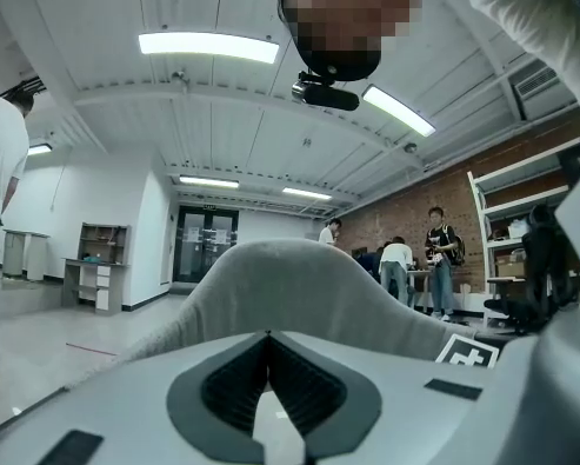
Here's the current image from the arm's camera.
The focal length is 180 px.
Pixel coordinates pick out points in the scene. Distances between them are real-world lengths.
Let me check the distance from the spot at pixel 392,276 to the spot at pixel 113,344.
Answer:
about 10.5 feet
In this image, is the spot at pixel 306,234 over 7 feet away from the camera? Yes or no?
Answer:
yes
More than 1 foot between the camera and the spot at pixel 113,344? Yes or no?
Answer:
yes
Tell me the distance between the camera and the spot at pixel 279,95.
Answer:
about 6.4 feet
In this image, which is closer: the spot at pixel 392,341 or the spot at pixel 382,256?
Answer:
the spot at pixel 392,341
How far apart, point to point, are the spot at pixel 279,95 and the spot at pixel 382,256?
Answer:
about 8.1 feet
